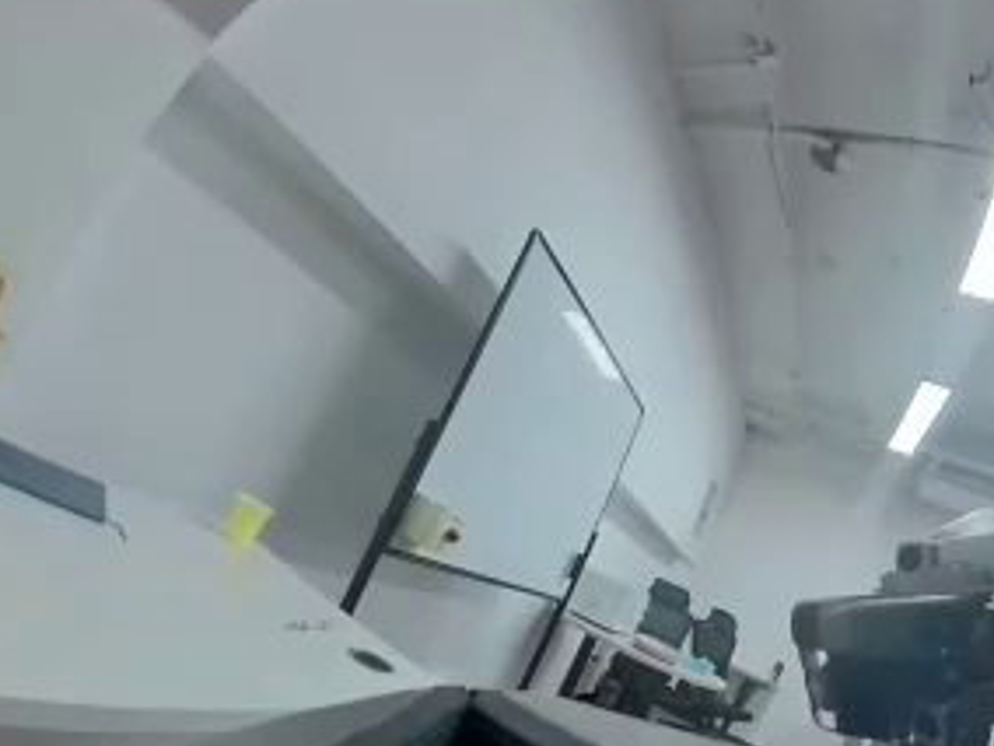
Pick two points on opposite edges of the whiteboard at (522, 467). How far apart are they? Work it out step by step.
Actual size ≈ 88.5 cm
Edges: (476, 571), (590, 315)
Size in pixels = sqrt((590 - 476)^2 + (571 - 315)^2) = 280 px
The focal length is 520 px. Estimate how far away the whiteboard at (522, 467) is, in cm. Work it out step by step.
Depth = focal length * actual size / size in pixels = 520 * 88.5 / 280 = 164.4 cm
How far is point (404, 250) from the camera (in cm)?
122.2
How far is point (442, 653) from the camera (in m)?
2.122
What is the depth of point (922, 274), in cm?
259.0
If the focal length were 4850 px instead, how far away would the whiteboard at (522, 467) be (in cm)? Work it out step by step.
Depth = focal length * actual size / size in pixels = 4850 * 88.5 / 280 = 1532.9 cm
